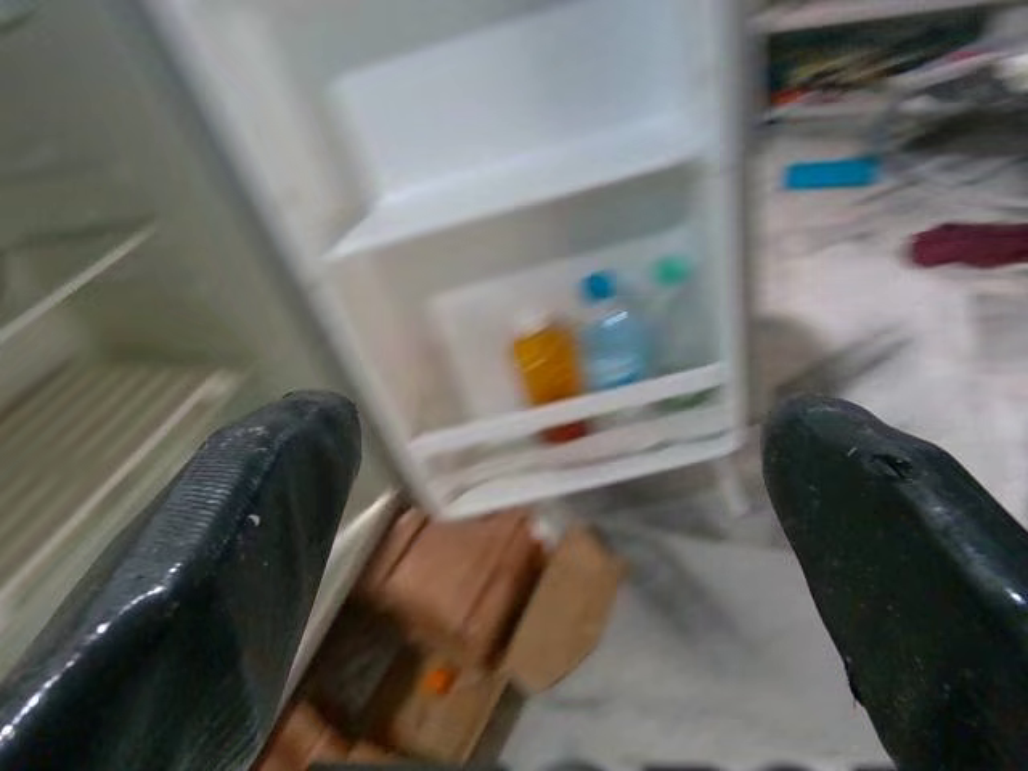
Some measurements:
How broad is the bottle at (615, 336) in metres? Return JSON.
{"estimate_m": 0.06}
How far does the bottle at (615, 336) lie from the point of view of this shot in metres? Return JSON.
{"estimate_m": 0.62}
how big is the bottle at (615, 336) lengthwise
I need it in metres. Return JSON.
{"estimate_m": 0.10}
